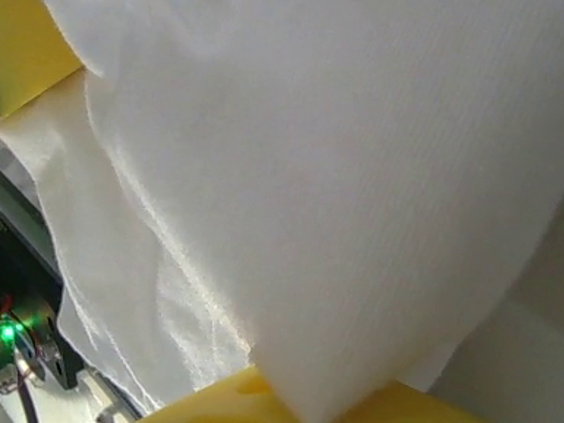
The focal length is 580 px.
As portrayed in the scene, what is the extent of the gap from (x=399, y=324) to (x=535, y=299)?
33mm

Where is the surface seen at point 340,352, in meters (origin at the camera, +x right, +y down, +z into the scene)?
(0.008, 0.019, 0.080)

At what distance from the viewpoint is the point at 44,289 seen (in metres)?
0.313

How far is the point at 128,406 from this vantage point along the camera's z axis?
290 mm

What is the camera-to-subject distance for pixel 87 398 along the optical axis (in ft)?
1.112

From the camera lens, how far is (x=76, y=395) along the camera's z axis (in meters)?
0.354

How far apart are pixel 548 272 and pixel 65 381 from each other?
1.021 feet

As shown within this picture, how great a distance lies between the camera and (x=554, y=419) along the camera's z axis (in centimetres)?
10.4

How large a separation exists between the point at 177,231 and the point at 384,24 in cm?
5.4

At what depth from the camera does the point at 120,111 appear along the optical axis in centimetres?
12.3

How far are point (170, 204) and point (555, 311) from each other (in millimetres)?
72

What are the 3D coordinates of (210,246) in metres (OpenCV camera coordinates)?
(-0.013, 0.006, 0.103)

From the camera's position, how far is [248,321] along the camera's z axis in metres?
0.093

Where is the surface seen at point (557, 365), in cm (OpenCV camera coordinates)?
(4.8, 2.7, 9.9)

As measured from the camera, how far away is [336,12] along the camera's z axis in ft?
0.294

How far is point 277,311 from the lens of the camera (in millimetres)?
88
